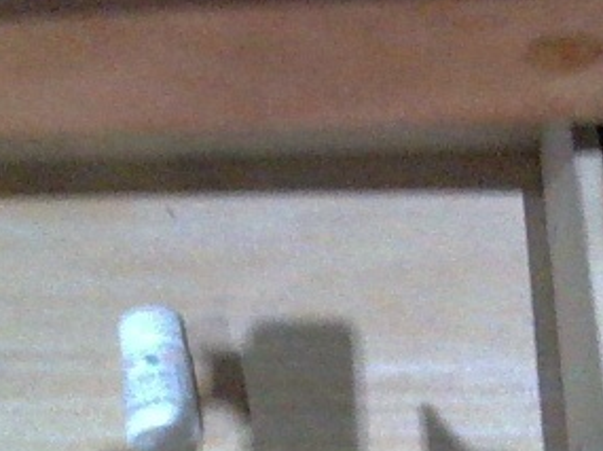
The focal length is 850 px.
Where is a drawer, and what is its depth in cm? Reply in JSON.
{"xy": [587, 430], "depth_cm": 28.6}
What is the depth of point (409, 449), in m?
0.343
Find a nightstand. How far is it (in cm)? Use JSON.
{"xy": [261, 47], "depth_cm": 23.8}
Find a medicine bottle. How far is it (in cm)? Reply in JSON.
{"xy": [157, 380], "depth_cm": 32.0}
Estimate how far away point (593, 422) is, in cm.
27.8
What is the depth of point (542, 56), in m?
0.241
